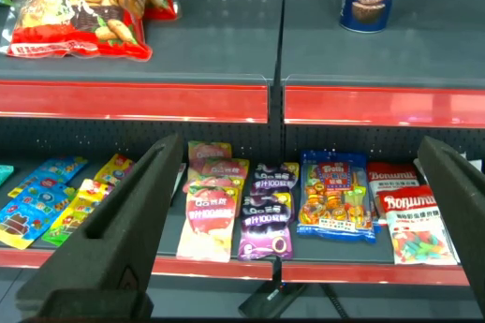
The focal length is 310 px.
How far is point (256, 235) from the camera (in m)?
0.627
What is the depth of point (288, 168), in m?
0.745
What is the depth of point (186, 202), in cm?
66.0
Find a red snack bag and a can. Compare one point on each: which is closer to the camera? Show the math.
Red snack bag: pixel (77, 20), depth ≈ 35.4 cm
Can: pixel (368, 7), depth ≈ 39.3 cm
Depths: 35.4 < 39.3
Answer: red snack bag
